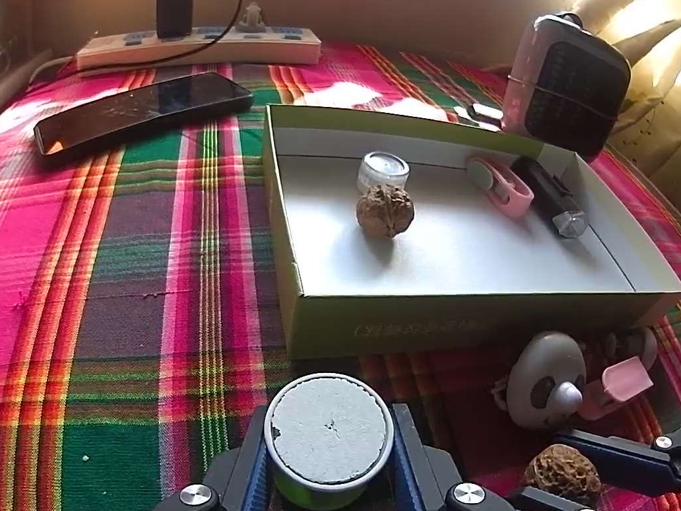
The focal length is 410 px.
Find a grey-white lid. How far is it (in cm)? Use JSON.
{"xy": [326, 441], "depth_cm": 10.1}
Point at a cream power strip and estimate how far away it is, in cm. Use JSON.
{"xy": [198, 51], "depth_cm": 32.4}
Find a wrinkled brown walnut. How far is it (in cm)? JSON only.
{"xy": [385, 210], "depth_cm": 18.4}
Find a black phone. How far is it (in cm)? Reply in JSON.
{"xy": [144, 116], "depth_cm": 23.1}
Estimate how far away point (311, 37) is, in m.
0.364
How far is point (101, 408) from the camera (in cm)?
12.6
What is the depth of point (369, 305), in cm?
13.0
